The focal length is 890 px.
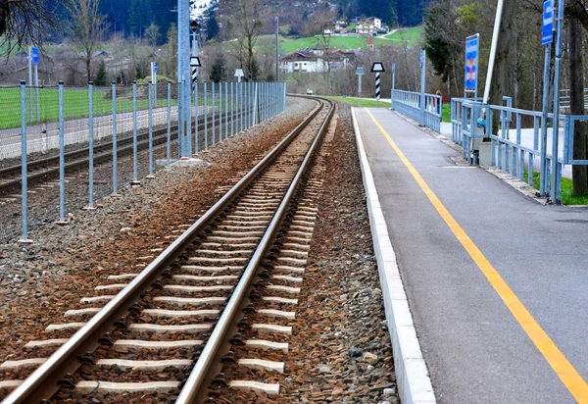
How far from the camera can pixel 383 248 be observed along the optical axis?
30.9 ft

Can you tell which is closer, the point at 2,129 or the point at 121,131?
the point at 2,129

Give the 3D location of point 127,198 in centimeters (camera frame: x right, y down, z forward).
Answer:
(-289, -6, 1557)

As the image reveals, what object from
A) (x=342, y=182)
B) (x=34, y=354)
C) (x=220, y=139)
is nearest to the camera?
(x=34, y=354)

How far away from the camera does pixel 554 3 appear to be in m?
13.5

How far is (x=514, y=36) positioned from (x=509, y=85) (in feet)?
22.5

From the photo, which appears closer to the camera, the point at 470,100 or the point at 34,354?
the point at 34,354

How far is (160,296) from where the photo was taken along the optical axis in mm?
8539

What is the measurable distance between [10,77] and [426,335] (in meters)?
59.8

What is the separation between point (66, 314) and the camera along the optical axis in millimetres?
8031

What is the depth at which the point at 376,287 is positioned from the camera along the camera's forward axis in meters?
8.98

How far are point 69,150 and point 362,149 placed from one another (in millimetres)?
7461

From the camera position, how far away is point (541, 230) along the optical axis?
11.3 m

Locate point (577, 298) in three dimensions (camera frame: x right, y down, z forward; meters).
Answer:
(2.48, 0.84, 7.82)

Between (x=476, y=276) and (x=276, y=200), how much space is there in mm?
6681

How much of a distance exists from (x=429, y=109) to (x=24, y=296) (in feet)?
90.2

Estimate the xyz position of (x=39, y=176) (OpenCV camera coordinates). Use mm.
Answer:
(-4860, -496, 17094)

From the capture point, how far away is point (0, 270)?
31.9 feet

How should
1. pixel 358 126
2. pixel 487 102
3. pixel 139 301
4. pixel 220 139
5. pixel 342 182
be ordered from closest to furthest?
pixel 139 301, pixel 342 182, pixel 487 102, pixel 220 139, pixel 358 126

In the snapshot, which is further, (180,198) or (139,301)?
(180,198)

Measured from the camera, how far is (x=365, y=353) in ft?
22.8

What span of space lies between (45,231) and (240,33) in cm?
5616

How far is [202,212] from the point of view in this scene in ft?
45.3
